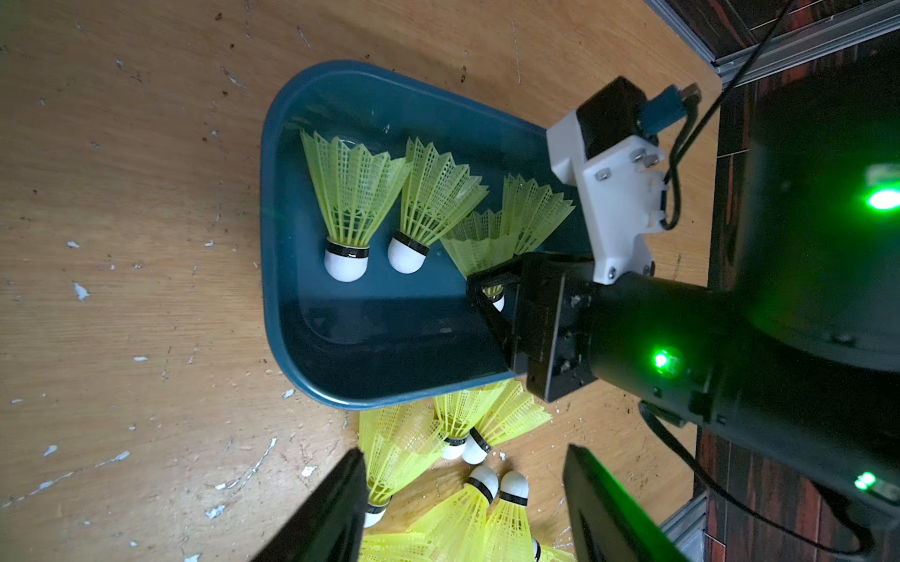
Query: What translation of the gripper, in its own frame, lands the fingertips on the shuttlecock at pixel (357, 180)?
[A] 2.2 inches right, 2.2 inches up, 4.6 inches forward [B] 2.2 inches left, 2.2 inches up, 4.6 inches forward [C] 2.2 inches left, 2.2 inches down, 4.6 inches forward [D] 2.2 inches right, 2.2 inches down, 4.6 inches forward
Result: [B] 2.2 inches left, 2.2 inches up, 4.6 inches forward
